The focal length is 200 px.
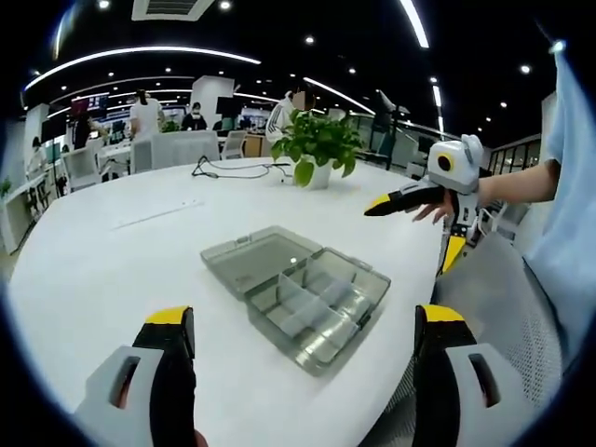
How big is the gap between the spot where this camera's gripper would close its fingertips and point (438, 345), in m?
0.080

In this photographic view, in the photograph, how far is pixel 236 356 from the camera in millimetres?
164

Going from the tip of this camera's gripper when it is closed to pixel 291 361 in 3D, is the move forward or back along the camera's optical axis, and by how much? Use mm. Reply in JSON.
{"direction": "forward", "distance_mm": 54}

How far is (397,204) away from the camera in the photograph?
0.274 m

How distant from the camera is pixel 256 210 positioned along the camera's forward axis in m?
0.497

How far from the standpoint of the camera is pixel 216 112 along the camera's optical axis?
2.999 metres

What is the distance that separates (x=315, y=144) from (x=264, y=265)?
504 mm

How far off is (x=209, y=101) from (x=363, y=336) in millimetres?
5757

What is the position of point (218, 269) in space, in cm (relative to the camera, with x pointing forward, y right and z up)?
(24.6, -11.6, -6.4)

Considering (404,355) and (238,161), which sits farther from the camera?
(238,161)

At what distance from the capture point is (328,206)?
0.595 meters

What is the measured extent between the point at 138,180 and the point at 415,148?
223.90 inches

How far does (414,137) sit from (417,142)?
0.163 m

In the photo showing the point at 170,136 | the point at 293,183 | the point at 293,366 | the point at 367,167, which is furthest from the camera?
the point at 367,167

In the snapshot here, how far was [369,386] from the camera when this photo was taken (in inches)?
5.71

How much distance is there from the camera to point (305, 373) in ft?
0.519

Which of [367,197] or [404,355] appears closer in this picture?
[404,355]

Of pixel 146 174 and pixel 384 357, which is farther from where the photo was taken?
pixel 146 174

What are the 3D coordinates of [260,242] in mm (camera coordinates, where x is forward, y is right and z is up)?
(328, -72, -34)

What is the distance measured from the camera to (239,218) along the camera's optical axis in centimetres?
44.7

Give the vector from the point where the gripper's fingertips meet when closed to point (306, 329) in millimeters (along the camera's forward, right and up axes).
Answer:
(96, 1, -70)

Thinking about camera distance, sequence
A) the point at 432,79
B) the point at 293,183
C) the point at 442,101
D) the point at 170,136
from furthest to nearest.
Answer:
1. the point at 442,101
2. the point at 432,79
3. the point at 170,136
4. the point at 293,183

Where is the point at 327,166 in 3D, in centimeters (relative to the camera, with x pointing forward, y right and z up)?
(72.4, 9.3, 21.5)

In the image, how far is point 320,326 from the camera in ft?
0.713

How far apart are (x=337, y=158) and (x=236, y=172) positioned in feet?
1.488

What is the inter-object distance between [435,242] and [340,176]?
66.8 centimetres

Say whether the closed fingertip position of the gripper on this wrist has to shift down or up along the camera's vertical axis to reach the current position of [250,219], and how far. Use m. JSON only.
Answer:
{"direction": "up", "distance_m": 0.066}
